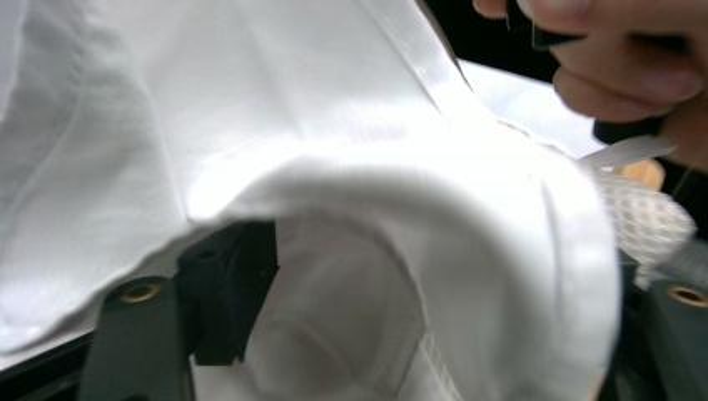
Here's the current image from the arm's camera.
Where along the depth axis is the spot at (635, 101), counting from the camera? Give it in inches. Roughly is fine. 6
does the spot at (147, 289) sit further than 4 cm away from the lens yes
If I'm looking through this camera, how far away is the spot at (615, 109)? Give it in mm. 145
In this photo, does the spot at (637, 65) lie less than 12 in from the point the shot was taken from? yes
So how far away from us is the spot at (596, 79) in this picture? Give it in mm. 139
